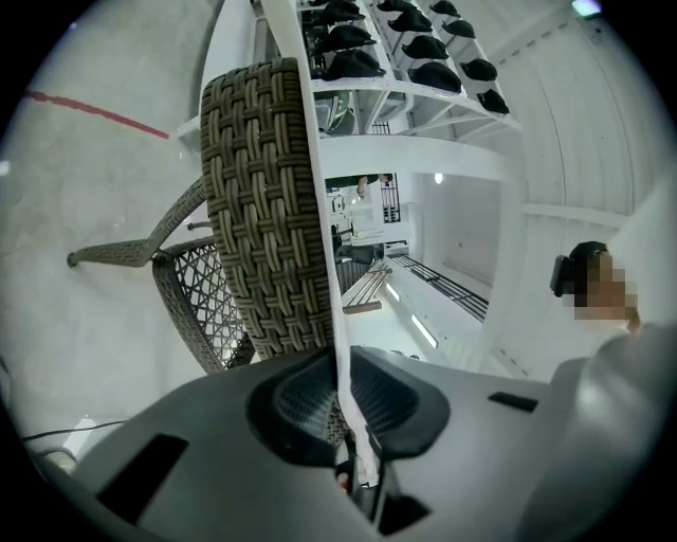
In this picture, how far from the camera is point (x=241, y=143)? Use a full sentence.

The depth of point (x=241, y=143) is 8.1 centimeters.

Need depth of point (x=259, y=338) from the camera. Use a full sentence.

The camera is separated from point (x=259, y=338) by 10.9 centimeters.

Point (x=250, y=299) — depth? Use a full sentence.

Point (x=250, y=299) is at a depth of 10.3 centimeters.

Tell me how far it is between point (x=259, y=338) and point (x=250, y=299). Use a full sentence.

The direct distance between point (x=259, y=338) and point (x=250, y=299) works out to 3.2 centimeters.

